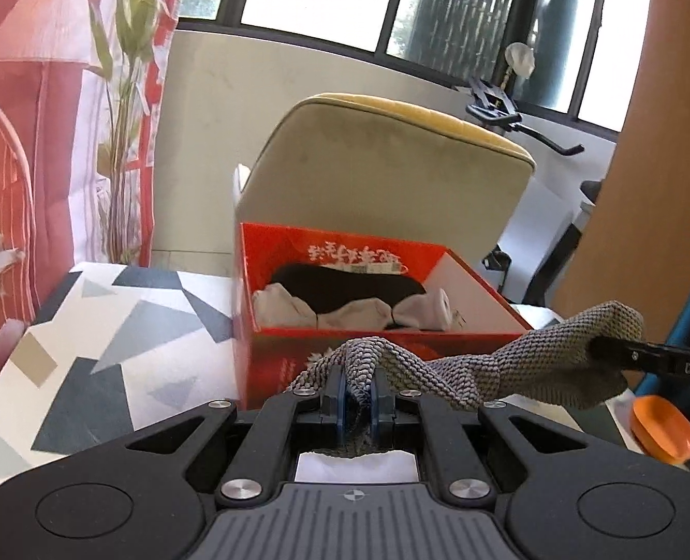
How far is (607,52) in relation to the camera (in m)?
1.26

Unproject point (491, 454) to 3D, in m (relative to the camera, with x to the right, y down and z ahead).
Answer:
(0.034, 0.041, 0.080)

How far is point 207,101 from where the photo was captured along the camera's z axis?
1.43m

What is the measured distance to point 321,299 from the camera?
0.51 m

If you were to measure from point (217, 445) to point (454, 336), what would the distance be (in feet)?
0.99

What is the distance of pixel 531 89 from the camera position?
1744 millimetres

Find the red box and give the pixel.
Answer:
(259, 287)

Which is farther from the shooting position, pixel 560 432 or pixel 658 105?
pixel 658 105

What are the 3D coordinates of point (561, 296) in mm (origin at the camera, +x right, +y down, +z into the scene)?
(514, 37, 815)

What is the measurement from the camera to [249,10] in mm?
1403

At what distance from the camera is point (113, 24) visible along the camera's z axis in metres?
0.41

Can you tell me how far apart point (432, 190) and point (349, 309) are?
0.690 ft

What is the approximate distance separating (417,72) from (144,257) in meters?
1.57

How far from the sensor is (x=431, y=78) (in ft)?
5.75

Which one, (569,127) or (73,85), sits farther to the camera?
(569,127)

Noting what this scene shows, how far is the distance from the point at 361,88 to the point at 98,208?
4.526ft

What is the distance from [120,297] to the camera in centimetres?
47.8

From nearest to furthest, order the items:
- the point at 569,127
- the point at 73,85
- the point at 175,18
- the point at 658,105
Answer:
the point at 73,85 < the point at 658,105 < the point at 175,18 < the point at 569,127
